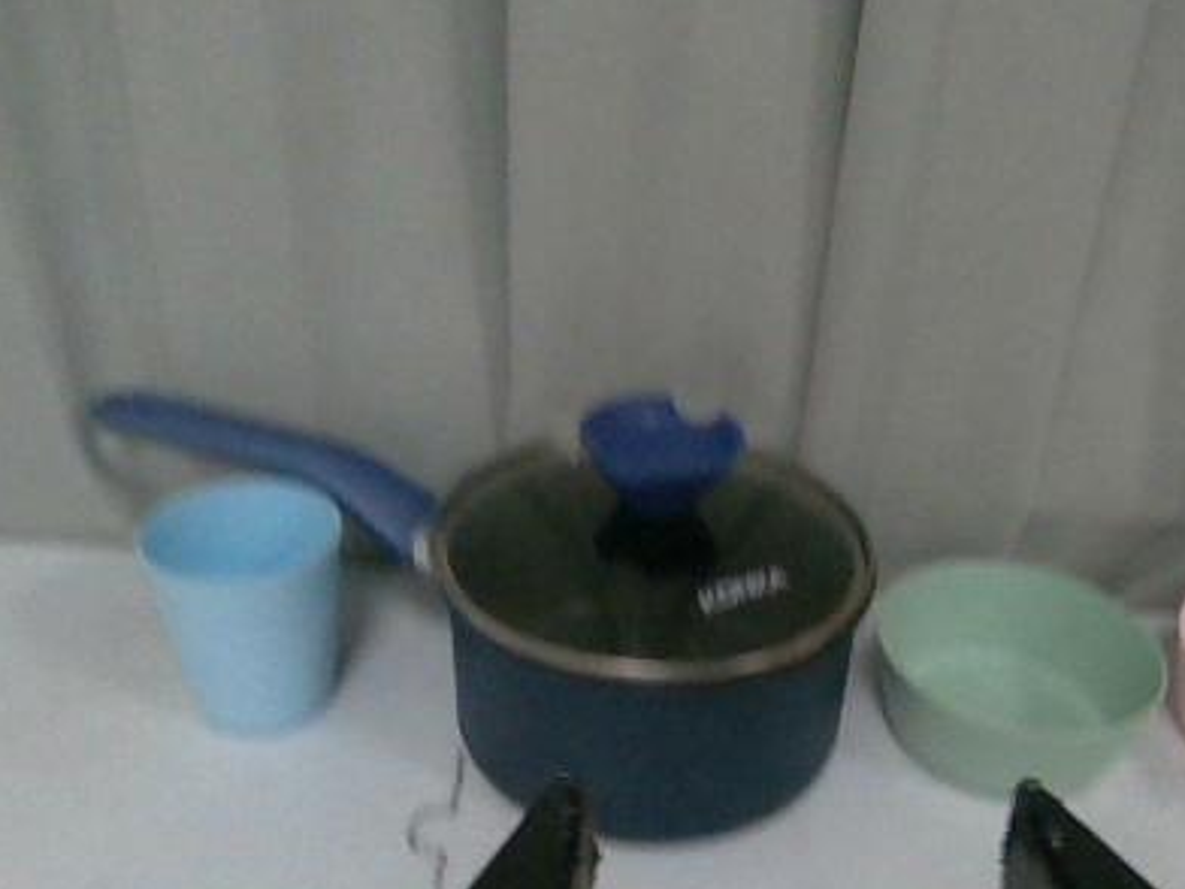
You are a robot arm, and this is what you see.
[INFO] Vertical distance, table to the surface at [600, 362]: 13.7 centimeters
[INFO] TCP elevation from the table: 26.6 centimeters
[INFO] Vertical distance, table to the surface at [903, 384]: 13.6 centimeters
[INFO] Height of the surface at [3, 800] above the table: 0.0 centimeters
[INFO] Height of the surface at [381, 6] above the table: 27.0 centimeters
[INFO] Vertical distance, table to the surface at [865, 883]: 0.0 centimeters
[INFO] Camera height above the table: 33.6 centimeters
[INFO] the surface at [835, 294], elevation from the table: 17.6 centimeters
